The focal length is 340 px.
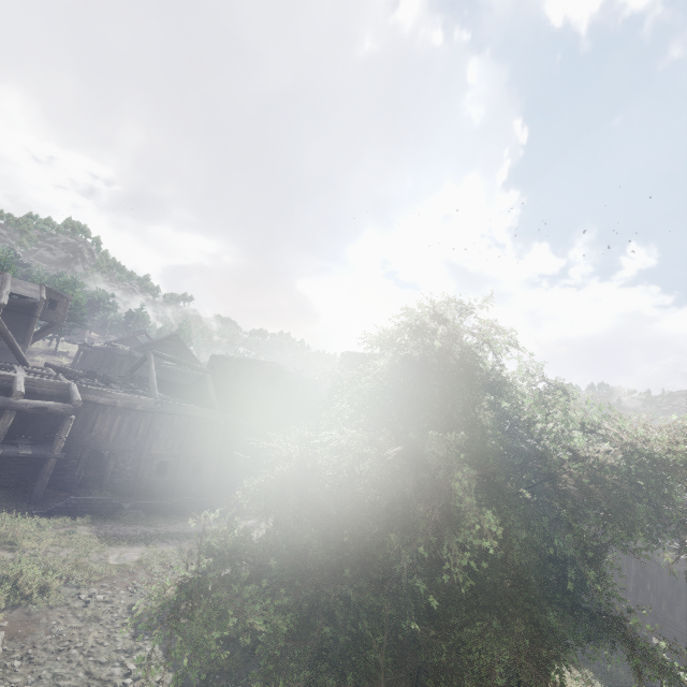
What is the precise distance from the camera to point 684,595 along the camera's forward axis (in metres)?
17.8

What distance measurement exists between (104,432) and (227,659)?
15.3 meters

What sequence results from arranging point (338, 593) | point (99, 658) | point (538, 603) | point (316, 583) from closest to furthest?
point (338, 593)
point (316, 583)
point (538, 603)
point (99, 658)

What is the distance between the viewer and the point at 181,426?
23562 millimetres

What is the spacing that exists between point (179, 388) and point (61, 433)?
14013mm

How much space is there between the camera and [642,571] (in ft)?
62.8

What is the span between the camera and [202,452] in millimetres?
24531

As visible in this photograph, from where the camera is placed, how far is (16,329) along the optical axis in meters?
30.8

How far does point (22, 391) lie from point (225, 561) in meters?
17.3

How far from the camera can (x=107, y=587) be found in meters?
11.9

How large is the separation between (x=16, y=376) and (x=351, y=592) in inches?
826

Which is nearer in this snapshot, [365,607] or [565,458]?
[565,458]

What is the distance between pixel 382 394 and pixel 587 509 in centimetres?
433

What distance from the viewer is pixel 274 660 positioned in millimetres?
5078

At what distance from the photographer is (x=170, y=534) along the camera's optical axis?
17.0 meters

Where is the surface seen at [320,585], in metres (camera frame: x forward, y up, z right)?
(5.30, -3.73, -0.36)

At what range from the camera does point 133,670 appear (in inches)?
355

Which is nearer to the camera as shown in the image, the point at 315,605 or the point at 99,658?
the point at 315,605

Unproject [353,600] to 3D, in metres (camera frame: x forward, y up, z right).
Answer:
(5.15, -3.86, 0.15)

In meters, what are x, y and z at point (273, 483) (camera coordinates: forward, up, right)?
(6.21, -2.53, -1.27)

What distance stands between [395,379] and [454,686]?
453 centimetres

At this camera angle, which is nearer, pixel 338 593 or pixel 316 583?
pixel 338 593

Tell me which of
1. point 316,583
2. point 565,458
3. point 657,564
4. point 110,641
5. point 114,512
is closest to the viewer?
point 565,458
